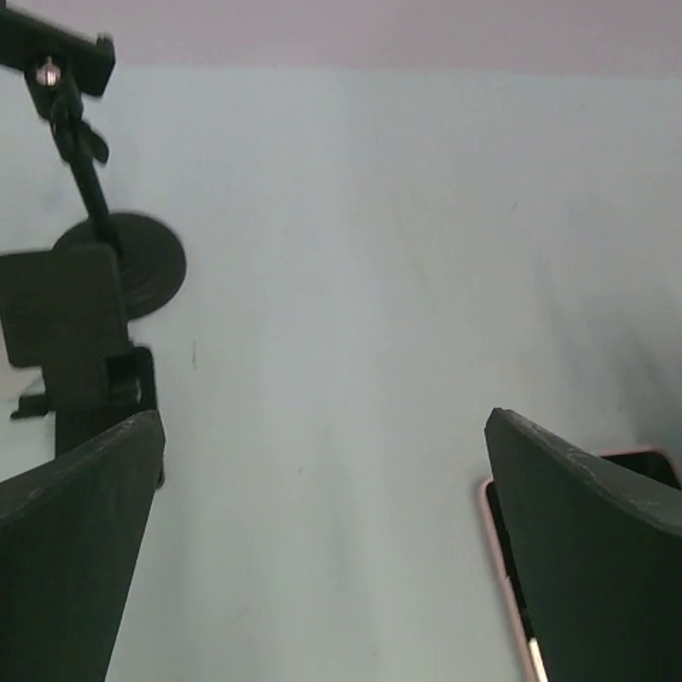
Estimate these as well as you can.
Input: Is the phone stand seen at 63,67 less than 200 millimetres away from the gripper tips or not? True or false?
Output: False
